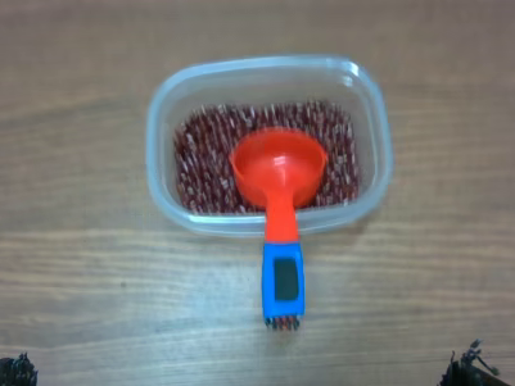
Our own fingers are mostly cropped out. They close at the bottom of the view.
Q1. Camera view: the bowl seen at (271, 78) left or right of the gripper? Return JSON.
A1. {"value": "right"}

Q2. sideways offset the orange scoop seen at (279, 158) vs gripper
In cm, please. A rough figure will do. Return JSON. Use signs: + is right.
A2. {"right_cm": 3}

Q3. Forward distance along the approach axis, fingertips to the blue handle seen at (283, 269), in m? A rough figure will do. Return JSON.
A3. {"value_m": 0.13}

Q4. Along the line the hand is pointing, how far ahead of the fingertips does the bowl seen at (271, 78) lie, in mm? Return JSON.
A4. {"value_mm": 240}

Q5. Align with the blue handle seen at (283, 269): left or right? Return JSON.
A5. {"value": "right"}

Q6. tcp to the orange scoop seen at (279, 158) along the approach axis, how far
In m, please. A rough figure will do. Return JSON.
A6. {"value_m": 0.24}

